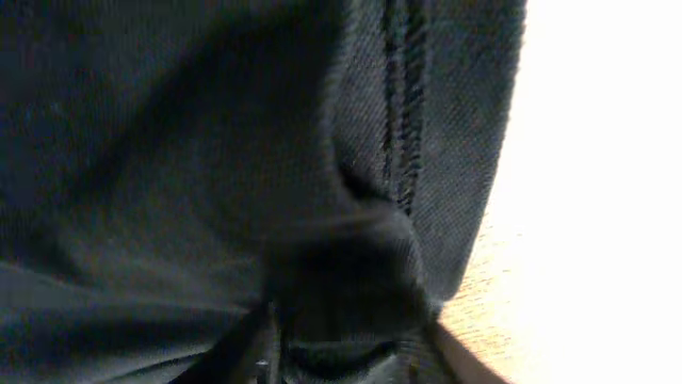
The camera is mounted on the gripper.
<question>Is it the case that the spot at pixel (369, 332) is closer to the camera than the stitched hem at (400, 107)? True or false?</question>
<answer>false</answer>
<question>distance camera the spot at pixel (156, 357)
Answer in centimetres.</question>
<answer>It's 10.3 centimetres away.</answer>
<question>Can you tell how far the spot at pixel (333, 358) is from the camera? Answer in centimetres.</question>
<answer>9.1 centimetres from the camera.</answer>
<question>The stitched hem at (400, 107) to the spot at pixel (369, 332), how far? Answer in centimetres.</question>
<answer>Close to 5.4 centimetres.</answer>
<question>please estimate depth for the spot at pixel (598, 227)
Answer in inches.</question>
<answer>I'd say 3.1 inches.</answer>
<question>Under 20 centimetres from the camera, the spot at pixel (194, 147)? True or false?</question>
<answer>true</answer>
